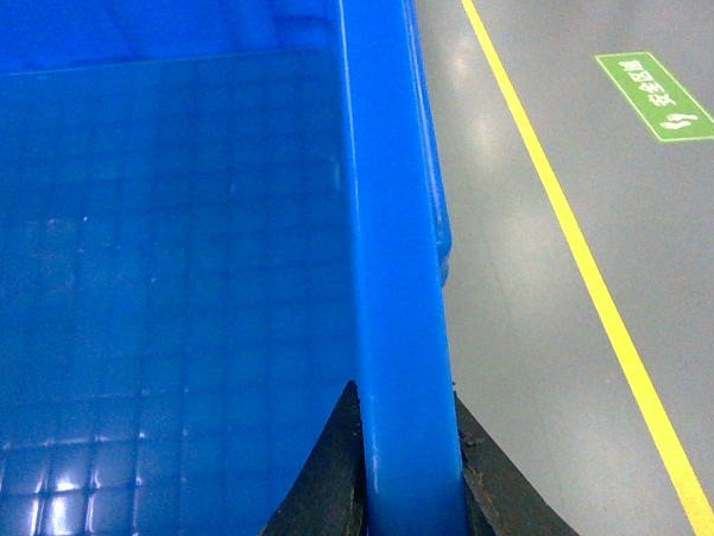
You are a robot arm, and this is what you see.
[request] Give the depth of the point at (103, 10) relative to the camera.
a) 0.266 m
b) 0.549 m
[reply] a
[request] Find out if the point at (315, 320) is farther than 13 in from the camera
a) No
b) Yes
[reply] a
